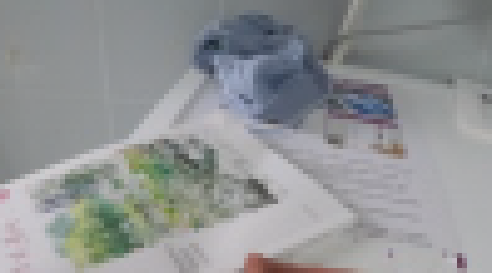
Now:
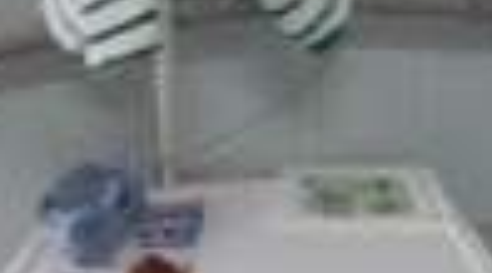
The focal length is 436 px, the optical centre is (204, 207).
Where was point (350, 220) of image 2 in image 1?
out of view
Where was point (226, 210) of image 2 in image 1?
[413, 103]
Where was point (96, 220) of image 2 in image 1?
[284, 73]
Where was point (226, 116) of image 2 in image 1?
[412, 9]
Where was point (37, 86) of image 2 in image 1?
out of view
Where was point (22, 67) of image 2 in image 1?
out of view
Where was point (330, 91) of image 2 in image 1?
out of view
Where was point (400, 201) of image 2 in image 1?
out of view
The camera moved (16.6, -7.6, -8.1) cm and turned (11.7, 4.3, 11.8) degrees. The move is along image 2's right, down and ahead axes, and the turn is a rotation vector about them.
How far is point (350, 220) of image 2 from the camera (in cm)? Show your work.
Same point in image 1: out of view, so can't triangulate
Estimated depth ≈ 51.2 cm
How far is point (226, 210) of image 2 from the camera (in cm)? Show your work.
Same point in image 1: (413, 103)
Lens distortion: too large to triangulate
Estimated depth ≈ 59.4 cm
